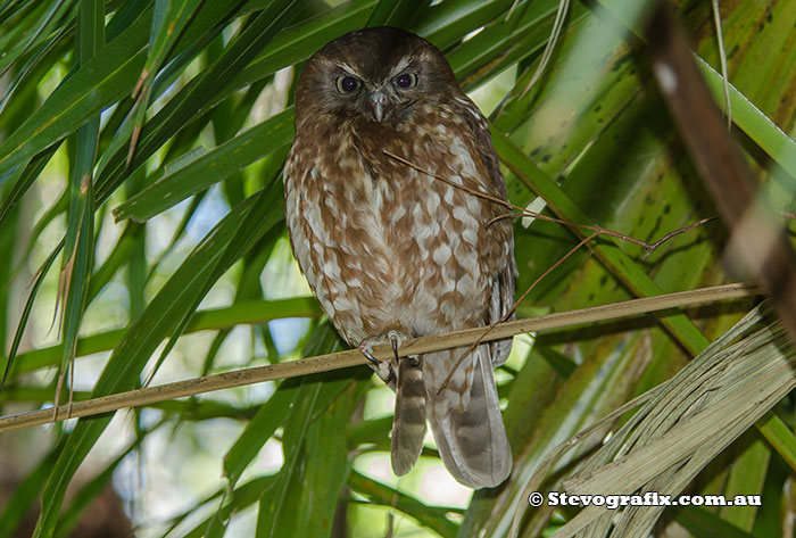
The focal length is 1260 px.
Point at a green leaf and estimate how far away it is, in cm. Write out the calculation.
Location: (209, 168)
Edges: (116, 218), (291, 123)
Span in pixels = √((291 - 116)² + (218 - 123)²) = 199 px
Physical span ≈ 14.2 cm
Depth = focal length · physical span / span in pixels = 1260 · 14.2 / 199 = 89.9 cm
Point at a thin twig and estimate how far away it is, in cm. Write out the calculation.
Location: (549, 218)
Edges: (386, 152), (715, 218)
Span in pixels = √((715 - 386)² + (218 - 152)²) = 336 px
Physical span ≈ 20.4 cm
Depth = focal length · physical span / span in pixels = 1260 · 20.4 / 336 = 76.5 cm
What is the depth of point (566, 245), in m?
0.966
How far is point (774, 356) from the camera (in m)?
0.749
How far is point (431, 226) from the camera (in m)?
1.064
